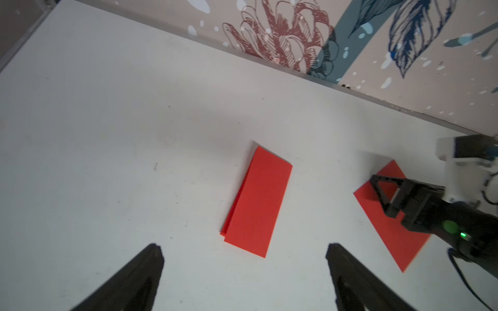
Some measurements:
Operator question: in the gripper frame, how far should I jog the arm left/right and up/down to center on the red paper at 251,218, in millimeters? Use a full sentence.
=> Aligning the claw with the red paper at 251,218 in the gripper's own frame takes 9 mm right and 113 mm down.
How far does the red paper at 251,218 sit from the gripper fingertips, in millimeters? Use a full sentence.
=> The red paper at 251,218 lies roughly 171 mm from the fingertips.
